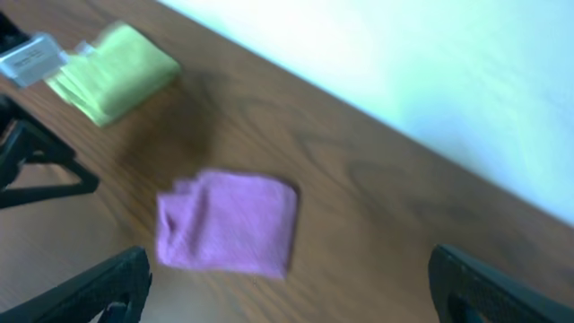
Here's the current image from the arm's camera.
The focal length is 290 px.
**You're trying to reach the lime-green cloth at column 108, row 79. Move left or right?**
My answer: left.

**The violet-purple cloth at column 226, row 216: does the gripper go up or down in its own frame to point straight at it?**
Go down.

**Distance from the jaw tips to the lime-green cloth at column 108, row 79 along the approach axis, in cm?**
Looks like 36.2 centimeters.

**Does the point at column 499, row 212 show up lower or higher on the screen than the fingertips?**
In the picture, the point at column 499, row 212 appears higher than the fingertips.

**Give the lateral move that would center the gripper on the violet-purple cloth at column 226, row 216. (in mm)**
That's 70 millimeters to the left.

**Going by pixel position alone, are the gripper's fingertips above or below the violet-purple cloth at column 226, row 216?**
In the image, the gripper's fingertips are below the violet-purple cloth at column 226, row 216.

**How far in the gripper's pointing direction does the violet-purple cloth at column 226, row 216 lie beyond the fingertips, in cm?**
The violet-purple cloth at column 226, row 216 is 21.3 centimeters ahead.

